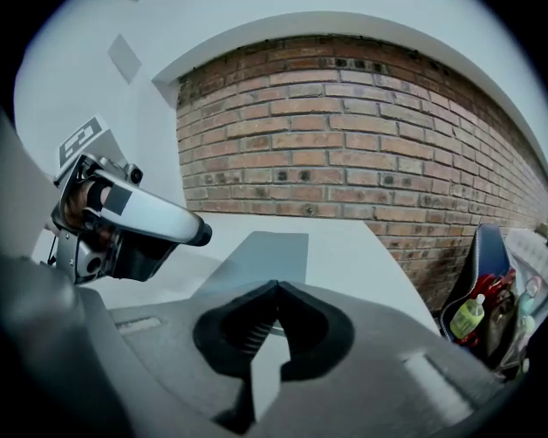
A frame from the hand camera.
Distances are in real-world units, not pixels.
point (233, 190) → point (358, 157) length: 47.0 cm
point (234, 156) → the notebook at (261, 258) length: 39.7 cm
point (323, 253) → point (174, 191) length: 68.3 cm
